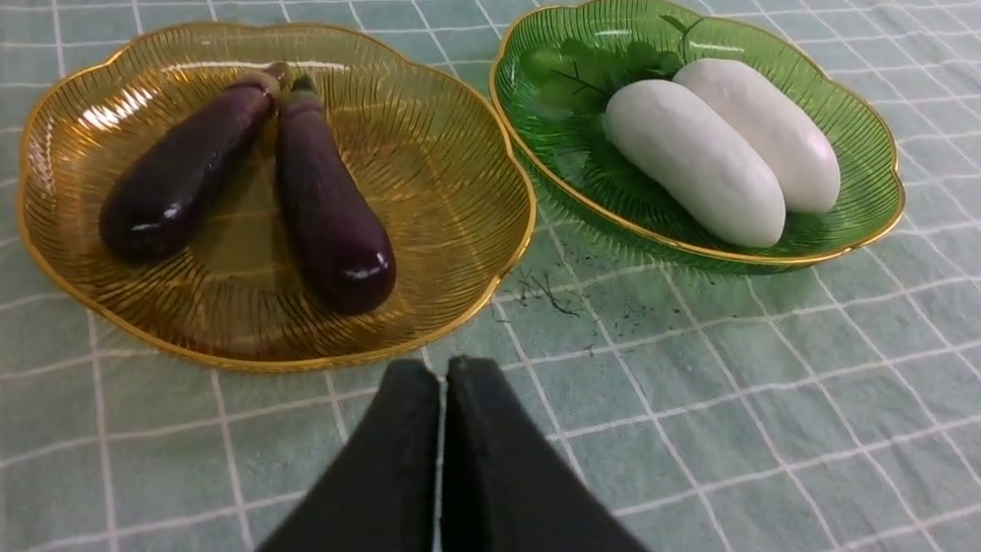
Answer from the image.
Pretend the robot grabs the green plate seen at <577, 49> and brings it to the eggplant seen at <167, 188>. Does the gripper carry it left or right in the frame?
left
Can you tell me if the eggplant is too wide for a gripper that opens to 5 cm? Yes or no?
no
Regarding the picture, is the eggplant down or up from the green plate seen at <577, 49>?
down
